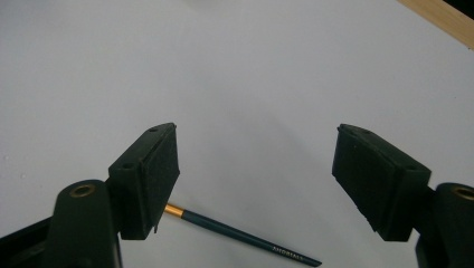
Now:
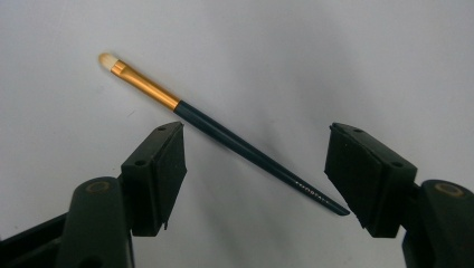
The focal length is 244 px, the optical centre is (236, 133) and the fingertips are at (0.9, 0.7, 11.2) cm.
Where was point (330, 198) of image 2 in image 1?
[304, 255]
